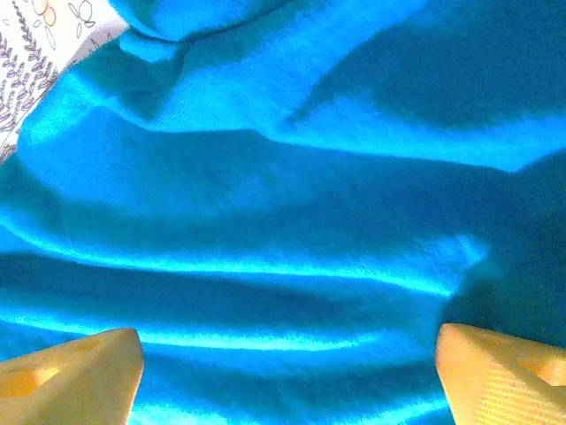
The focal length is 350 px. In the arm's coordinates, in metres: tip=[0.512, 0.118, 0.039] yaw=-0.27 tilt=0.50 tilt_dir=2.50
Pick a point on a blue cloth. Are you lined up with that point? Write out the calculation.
Blue cloth: at (281, 188)
Going straight down, the gripper lands at: (310, 316)
Gap right in the picture ≈ -0.010 m
Gap up in the picture ≈ 0.040 m
Picture right, in the arm's axes = (cos(yaw), sin(yaw)) = (cos(-0.27), sin(-0.27)) = (0.964, -0.267)
Picture up, in the arm's axes = (-sin(yaw), cos(yaw)) = (0.267, 0.964)
Move = gap right × picture right + gap up × picture up = -0.010 × (0.964, -0.267) + 0.040 × (0.267, 0.964) = (0.001, 0.041) m
Target = tip + move = (0.512, 0.118) + (0.001, 0.041) = (0.513, 0.159) m
Length of the move = √(0.001² + 0.041²) = 0.041 m
Lined up (within 0.02 m)? 0.041 ≥ 0.02, so no
